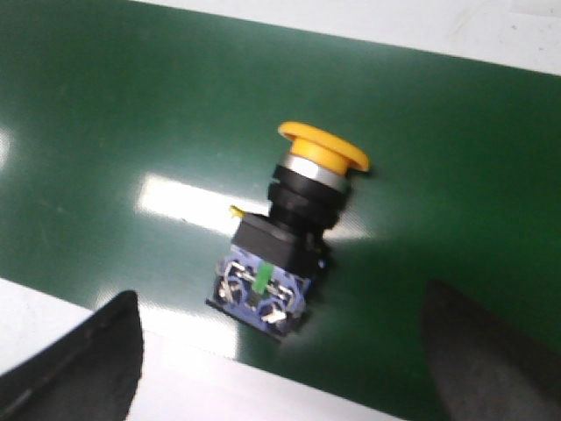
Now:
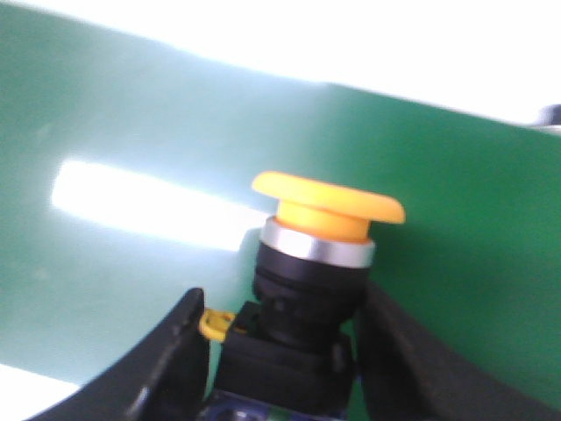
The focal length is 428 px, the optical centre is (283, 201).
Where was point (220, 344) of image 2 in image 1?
on the gripper
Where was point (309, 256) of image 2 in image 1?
moved
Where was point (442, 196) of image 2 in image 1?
out of view
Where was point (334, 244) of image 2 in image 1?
moved
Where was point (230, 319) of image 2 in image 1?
on the gripper
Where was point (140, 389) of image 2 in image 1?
on the gripper
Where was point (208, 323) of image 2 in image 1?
on the gripper
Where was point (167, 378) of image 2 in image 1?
on the gripper
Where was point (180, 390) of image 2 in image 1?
on the gripper
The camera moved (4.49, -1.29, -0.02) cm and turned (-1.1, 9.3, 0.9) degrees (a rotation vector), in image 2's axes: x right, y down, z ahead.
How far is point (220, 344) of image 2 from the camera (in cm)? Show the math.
Match in image 1: it moves with the camera, so can't triangulate
Depth ≈ 8.5 cm
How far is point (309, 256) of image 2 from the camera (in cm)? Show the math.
Match in image 1: it moved, so can't triangulate
Depth ≈ 9.6 cm
